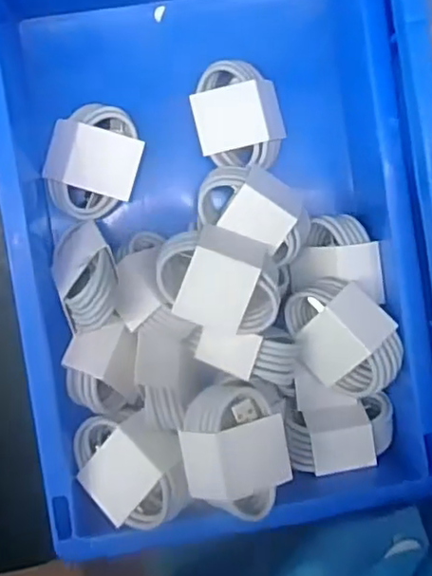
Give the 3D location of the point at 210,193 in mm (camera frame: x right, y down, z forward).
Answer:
(-3, -52, 334)

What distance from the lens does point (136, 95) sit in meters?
0.371

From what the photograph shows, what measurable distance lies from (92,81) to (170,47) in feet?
0.166

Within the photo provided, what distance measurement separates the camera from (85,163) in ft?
1.118

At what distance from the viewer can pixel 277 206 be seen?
1.089ft

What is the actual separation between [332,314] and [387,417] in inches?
3.17

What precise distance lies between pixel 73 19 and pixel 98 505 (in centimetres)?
26.9

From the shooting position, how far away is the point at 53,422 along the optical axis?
326 millimetres

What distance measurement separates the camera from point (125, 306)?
340 millimetres

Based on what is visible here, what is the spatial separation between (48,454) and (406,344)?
7.67 inches

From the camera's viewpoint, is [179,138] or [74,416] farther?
[179,138]

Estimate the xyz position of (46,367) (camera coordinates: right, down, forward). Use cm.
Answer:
(-8.7, 4.0, 32.3)

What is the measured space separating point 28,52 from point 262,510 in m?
0.280

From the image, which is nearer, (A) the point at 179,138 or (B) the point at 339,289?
(B) the point at 339,289

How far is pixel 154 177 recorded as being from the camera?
1.261ft

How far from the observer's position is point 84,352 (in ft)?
1.102

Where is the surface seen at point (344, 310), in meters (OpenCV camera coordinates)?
(0.068, 0.012, 0.332)

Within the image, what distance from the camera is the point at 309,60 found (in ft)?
1.187

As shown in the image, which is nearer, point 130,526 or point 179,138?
point 130,526

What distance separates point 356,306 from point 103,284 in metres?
0.134

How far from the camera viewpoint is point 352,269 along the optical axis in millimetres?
347
